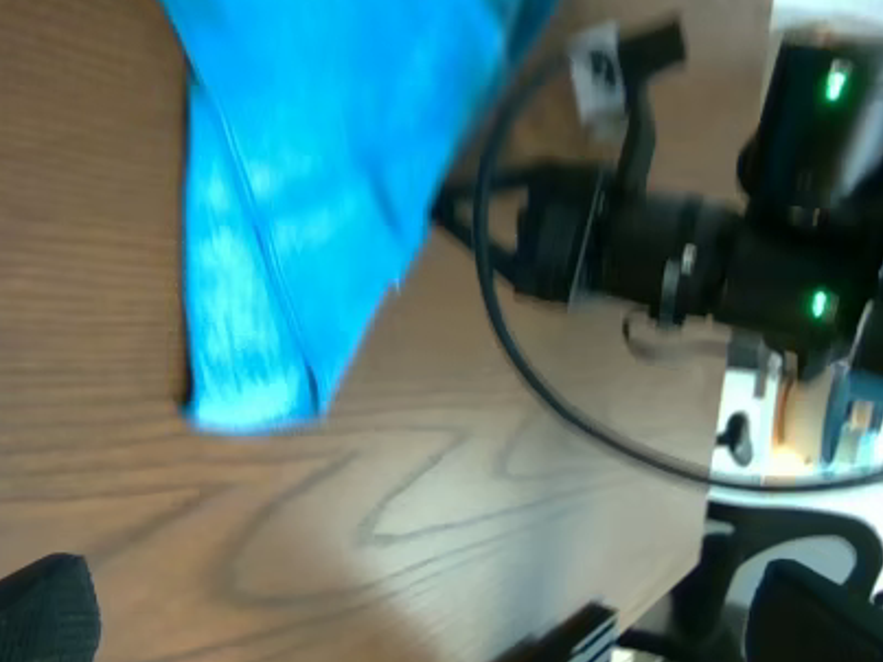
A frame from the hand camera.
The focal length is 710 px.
Which side of the image would the white tag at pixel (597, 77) move toward on its way to the cloth at pixel (353, 42), the left or the right? Answer: left
Assess: does a 14 cm forward motion of the gripper take the fingertips past the cloth at pixel (353, 42)? Return a boolean. Answer: false
